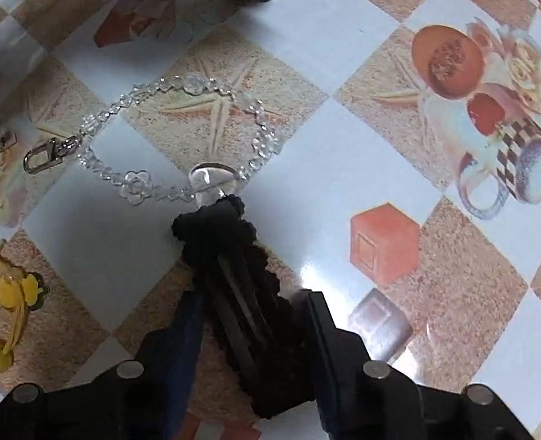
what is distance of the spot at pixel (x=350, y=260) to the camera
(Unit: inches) about 5.2 in
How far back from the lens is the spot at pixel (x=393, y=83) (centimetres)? about 14.8 cm
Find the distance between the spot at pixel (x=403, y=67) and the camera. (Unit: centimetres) about 15.0 cm
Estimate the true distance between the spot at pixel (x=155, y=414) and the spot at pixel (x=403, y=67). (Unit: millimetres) about 166 mm
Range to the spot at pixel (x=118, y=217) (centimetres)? about 13.1 cm
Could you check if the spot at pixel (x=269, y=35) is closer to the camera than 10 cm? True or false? false
